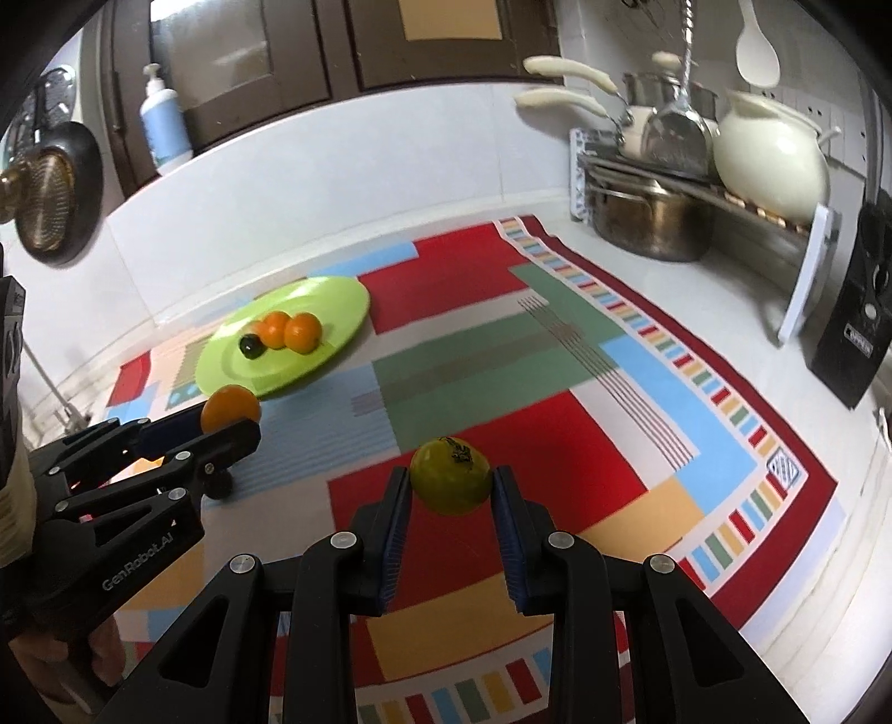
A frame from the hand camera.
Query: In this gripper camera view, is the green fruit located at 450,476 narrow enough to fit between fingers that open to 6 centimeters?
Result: yes
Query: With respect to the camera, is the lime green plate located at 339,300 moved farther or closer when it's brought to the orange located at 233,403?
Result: closer
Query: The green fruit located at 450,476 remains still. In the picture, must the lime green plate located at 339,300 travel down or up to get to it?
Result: down
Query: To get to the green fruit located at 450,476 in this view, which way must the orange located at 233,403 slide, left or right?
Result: right
